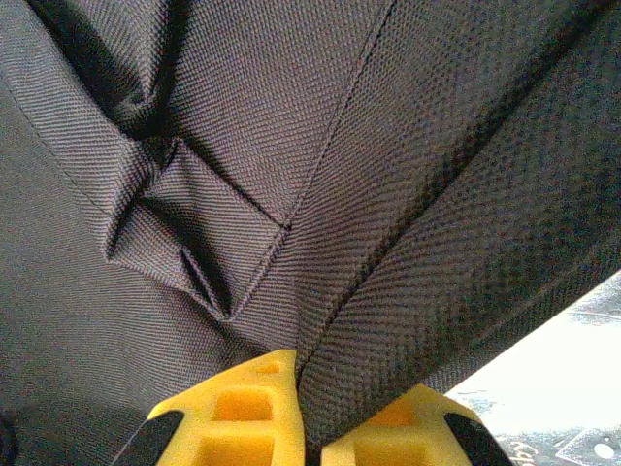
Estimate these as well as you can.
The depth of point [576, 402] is 6.0 in.
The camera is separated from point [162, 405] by 2.6 in.
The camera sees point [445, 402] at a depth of 2.6 in.
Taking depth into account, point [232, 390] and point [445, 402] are 1.5 in apart.
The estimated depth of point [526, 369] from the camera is 6.4 in.
